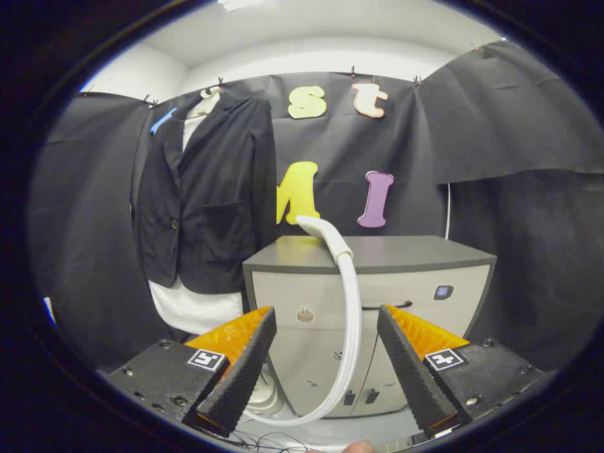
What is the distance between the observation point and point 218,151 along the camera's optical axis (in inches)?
18.22

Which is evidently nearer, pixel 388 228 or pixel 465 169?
pixel 465 169

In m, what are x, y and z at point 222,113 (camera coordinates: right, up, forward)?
(-0.232, 0.356, 0.459)

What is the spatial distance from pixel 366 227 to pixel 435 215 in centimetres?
36.0

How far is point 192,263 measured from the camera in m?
0.451

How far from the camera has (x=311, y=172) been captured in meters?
0.889

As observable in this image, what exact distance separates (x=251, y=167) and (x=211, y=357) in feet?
1.541

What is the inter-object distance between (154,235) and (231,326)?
20.42 inches

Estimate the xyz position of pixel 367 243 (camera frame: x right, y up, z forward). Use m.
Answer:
(0.178, -0.054, 0.541)

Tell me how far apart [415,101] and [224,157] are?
107.8 centimetres

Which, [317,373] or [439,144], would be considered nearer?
[317,373]

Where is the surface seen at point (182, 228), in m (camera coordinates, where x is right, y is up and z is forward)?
(-0.303, -0.001, 0.456)

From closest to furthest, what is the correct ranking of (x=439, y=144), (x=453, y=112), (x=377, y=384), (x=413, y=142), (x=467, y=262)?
(x=467, y=262) < (x=377, y=384) < (x=453, y=112) < (x=439, y=144) < (x=413, y=142)

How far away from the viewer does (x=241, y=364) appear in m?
0.071

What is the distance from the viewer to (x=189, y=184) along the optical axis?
46.2 cm

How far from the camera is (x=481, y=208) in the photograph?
2.012 ft

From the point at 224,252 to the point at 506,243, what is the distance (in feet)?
3.046

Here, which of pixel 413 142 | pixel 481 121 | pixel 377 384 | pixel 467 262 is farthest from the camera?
pixel 413 142

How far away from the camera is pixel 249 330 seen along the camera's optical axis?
10.5cm

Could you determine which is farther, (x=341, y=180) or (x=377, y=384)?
(x=341, y=180)

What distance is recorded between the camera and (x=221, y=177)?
0.459m

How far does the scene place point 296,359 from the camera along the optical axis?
1.233 feet

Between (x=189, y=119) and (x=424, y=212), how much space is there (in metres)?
1.070
